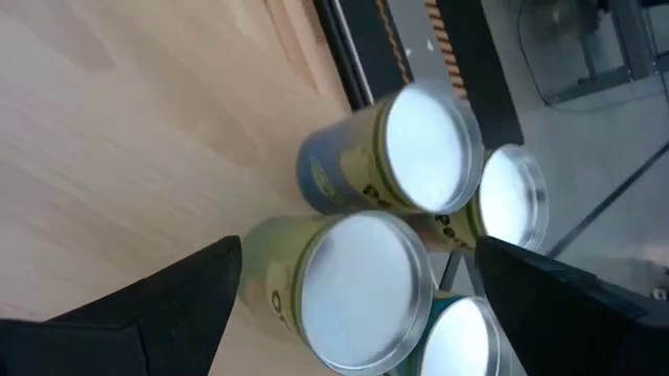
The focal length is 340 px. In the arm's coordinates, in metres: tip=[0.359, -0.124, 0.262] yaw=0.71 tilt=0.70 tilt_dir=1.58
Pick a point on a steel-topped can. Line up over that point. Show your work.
Steel-topped can: at (505, 213)
Going straight down, the gripper lands at: (315, 245)
Error right in the picture ≈ 0.127 m
Error up in the picture ≈ 0.020 m
Picture right, in the arm's axes = (cos(yaw), sin(yaw)) = (cos(0.71), sin(0.71)) = (0.758, 0.652)
Picture up, in the arm's axes = (-sin(yaw), cos(yaw)) = (-0.652, 0.758)
Move = error right × picture right + error up × picture up = 0.127 × (0.758, 0.652) + 0.020 × (-0.652, 0.758) = (0.083, 0.098) m
New position = tip + move = (0.359, -0.124) + (0.083, 0.098) = (0.442, -0.026) m
Distance to move = √(0.083² + 0.098²) = 0.128 m
Lined up to begin with (within 0.02 m)? 0.128 ≥ 0.02, so no
